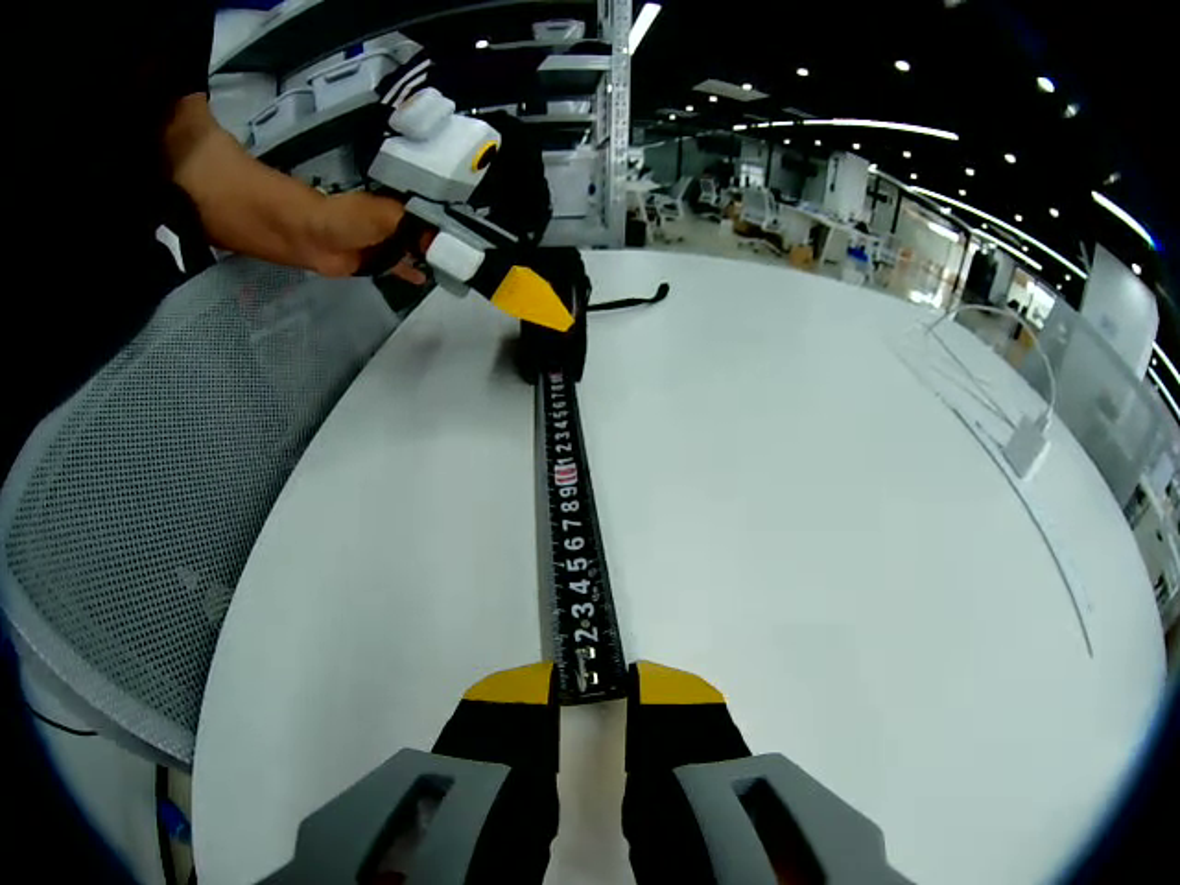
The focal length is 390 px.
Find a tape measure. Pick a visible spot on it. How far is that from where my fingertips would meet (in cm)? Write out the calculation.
Where the fingertips would meet: pixel (607, 646), depth: about 12.5 cm
Tape measure: pixel (587, 646), depth: about 11.8 cm
Ahead = object depth - fingertip depth = 11.8 - 12.5 = -0.7 cm
Right of the fingertips: about -0.7 cm
Down from the fingertips: about -0.4 cm
Distance = sqrt(ahead^2 + right^2 + down^2) = sqrt((-0.7)^2 + (-0.7)^2 + (-0.4)^2) = 1.1 cm
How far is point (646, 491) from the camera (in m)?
0.20
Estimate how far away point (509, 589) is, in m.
0.15
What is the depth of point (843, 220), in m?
3.54
